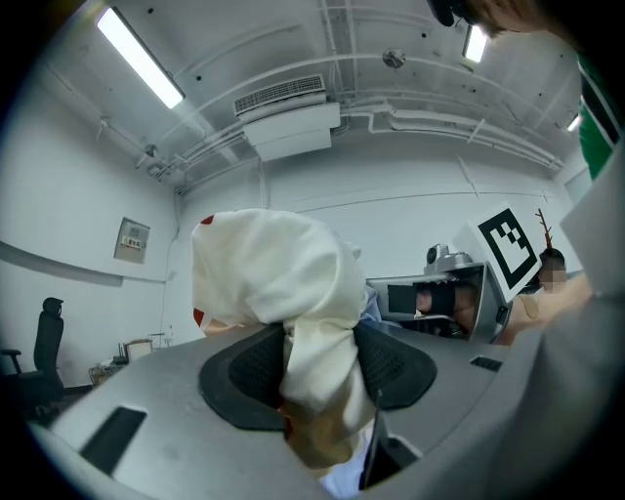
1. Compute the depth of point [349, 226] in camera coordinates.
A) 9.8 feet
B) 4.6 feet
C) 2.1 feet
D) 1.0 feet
B
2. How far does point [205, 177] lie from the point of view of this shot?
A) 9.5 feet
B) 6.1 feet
B
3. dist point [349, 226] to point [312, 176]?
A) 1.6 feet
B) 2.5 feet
B
